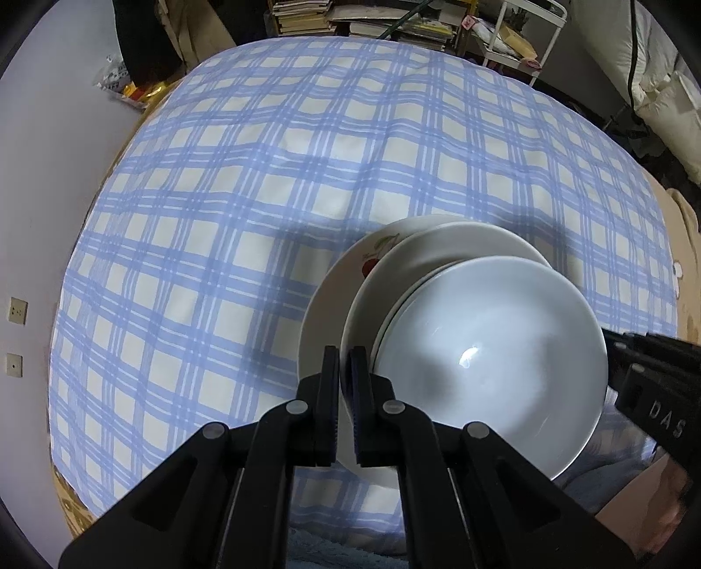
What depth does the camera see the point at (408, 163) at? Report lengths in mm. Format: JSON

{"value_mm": 214}

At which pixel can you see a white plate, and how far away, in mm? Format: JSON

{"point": [420, 258], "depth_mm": 127}

